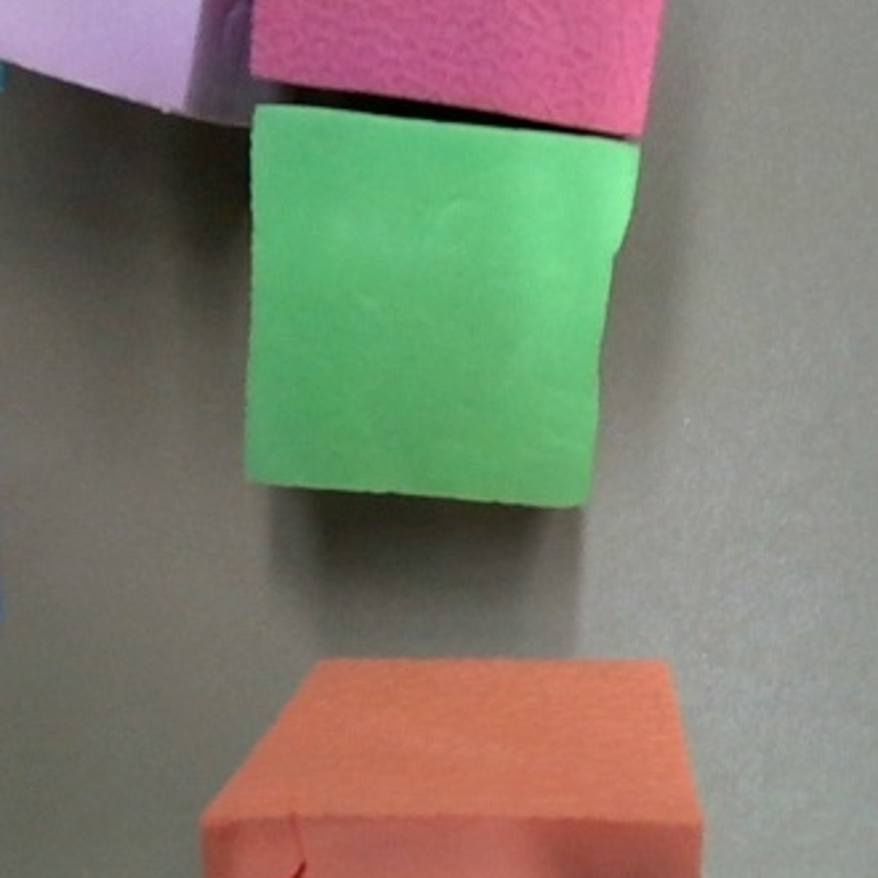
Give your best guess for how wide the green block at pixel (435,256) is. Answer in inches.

2.2

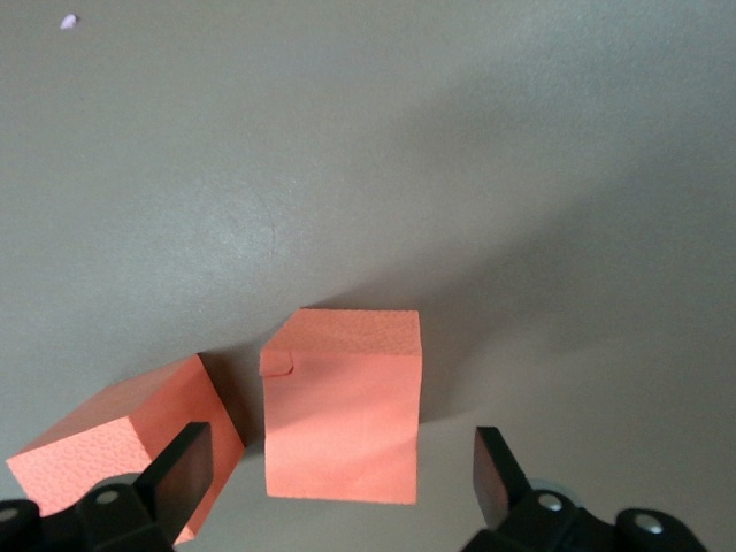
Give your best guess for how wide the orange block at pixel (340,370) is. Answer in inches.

2.2

